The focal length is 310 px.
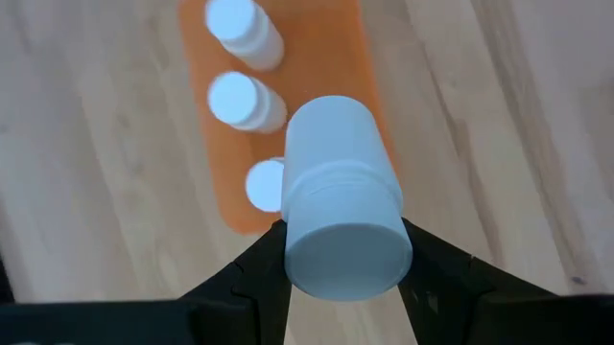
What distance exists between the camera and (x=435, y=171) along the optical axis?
0.836ft

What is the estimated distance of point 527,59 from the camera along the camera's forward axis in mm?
238

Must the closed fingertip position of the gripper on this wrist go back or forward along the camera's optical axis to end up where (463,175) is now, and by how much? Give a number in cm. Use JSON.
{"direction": "forward", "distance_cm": 14.1}

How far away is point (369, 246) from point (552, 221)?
23.9 cm

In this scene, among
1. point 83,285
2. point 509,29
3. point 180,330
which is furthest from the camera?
point 83,285

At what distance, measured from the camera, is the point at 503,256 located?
0.25 m

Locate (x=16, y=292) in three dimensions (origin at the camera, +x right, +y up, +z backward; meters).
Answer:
(-0.320, -0.128, -0.337)

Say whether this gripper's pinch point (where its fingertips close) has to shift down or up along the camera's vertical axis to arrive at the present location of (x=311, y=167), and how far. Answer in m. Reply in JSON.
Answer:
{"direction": "up", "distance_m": 0.022}

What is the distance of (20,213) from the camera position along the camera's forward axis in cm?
33.1

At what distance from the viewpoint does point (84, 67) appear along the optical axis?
30.8cm

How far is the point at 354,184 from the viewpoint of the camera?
0.289ft

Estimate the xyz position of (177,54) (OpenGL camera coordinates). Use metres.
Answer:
(-0.123, 0.114, -0.289)

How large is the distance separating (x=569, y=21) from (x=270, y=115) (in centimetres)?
23.6

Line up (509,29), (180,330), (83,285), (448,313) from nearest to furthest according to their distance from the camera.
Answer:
(180,330) < (448,313) < (509,29) < (83,285)

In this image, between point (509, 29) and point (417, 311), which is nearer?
point (417, 311)

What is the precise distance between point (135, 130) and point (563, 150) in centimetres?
37.3

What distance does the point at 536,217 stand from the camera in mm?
243

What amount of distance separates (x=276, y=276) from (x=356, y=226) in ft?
0.08

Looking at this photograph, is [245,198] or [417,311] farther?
[245,198]

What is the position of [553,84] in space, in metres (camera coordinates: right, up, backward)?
(0.187, 0.070, -0.236)

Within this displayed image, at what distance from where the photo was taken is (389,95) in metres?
0.26

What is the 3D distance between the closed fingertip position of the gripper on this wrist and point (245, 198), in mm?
189

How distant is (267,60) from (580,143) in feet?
0.83

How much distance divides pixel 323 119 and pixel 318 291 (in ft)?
0.21

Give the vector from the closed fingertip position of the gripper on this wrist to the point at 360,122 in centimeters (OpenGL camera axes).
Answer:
(1.0, 4.0, -1.1)

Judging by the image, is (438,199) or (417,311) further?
(438,199)

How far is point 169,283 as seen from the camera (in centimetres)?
30.5
